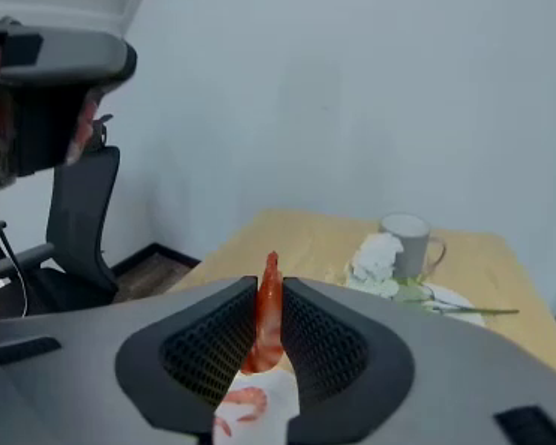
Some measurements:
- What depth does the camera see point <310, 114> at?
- 0.752 meters
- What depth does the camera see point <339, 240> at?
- 0.475 meters
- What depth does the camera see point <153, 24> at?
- 0.843 meters
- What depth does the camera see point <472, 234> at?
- 0.428 meters
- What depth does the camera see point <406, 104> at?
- 0.600 meters
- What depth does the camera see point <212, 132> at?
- 0.982 meters
